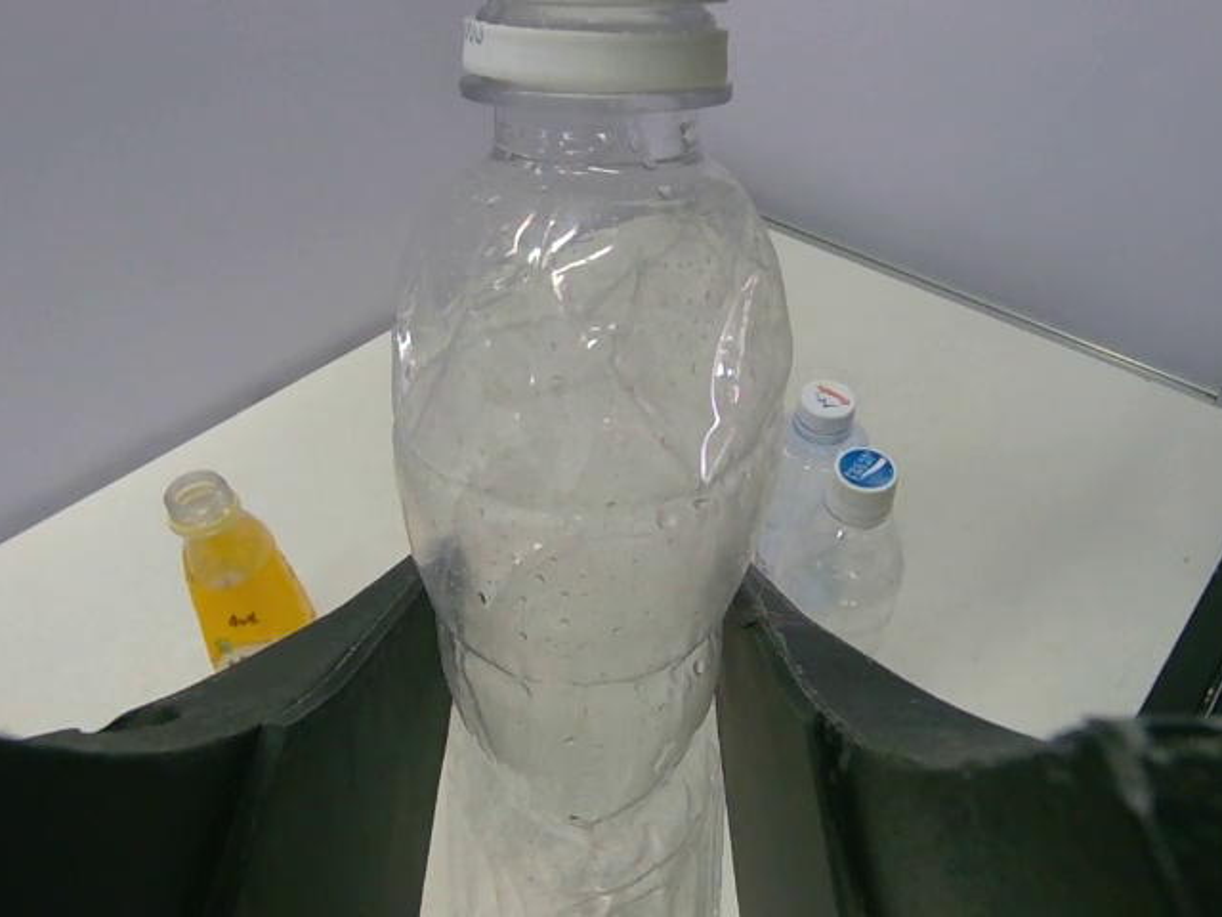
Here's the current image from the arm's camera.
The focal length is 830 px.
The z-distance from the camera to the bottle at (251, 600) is 40.0 cm.
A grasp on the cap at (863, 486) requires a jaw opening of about 2.8 cm.
